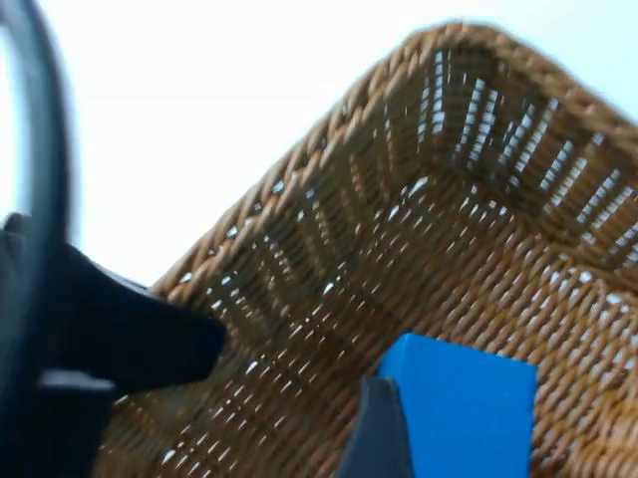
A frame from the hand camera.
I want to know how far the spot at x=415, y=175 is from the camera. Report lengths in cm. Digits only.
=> 32.3
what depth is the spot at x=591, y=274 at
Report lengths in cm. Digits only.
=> 30.7
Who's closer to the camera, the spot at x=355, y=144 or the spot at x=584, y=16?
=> spot at x=355, y=144
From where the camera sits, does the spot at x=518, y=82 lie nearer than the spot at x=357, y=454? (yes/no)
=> No
